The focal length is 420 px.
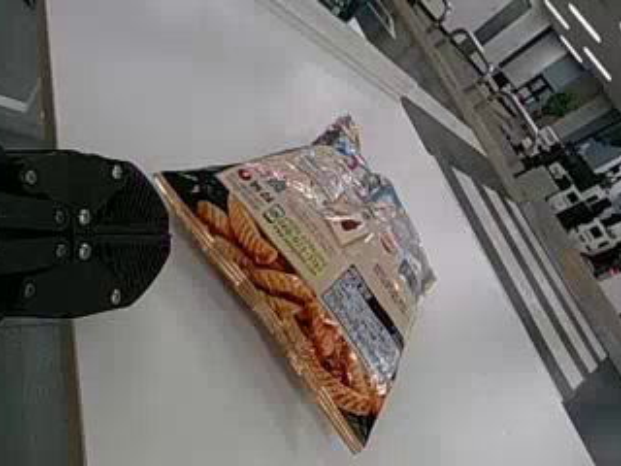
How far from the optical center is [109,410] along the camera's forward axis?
0.532 feet

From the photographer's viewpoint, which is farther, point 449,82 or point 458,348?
point 449,82

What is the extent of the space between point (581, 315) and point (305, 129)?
20.356 feet

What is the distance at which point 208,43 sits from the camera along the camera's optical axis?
0.368 metres

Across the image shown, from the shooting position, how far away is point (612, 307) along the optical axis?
6.591m

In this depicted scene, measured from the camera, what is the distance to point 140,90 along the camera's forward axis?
27.2 centimetres

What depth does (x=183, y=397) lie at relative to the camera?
0.613 feet

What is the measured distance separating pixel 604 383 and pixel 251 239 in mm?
5420

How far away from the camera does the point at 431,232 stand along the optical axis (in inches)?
20.94

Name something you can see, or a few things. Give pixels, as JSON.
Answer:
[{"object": "bag", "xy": [319, 261]}]

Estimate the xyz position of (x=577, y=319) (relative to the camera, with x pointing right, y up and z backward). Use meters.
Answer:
(3.171, -1.030, -5.069)

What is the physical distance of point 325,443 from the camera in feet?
0.762

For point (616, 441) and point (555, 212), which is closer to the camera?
point (616, 441)

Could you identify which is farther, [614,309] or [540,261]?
[614,309]

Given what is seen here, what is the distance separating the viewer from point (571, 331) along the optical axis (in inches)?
176.72

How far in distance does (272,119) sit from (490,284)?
39.3 cm

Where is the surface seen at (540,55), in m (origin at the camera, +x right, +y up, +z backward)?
(6.776, 5.249, -12.504)

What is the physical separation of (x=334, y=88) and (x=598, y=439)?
3.892 metres
